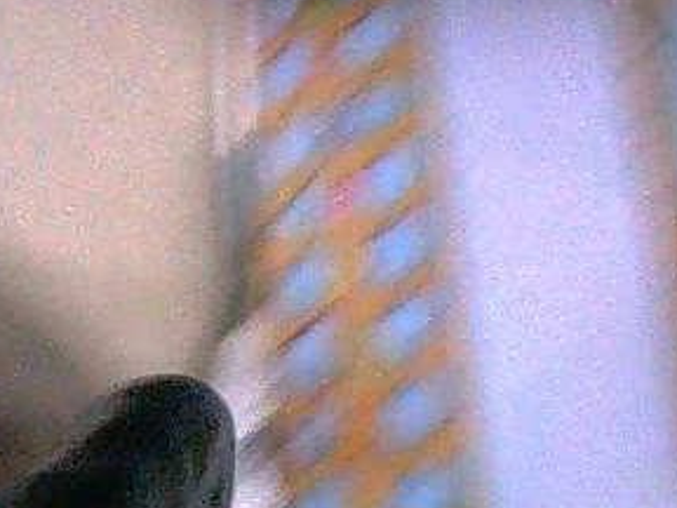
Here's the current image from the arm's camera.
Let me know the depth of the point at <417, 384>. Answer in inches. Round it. 15 inches.
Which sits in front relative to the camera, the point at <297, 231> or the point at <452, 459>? The point at <452, 459>.
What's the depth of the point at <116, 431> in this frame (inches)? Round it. 3 inches.
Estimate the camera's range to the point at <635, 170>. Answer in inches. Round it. 13 inches.
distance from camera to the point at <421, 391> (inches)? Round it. 15 inches.
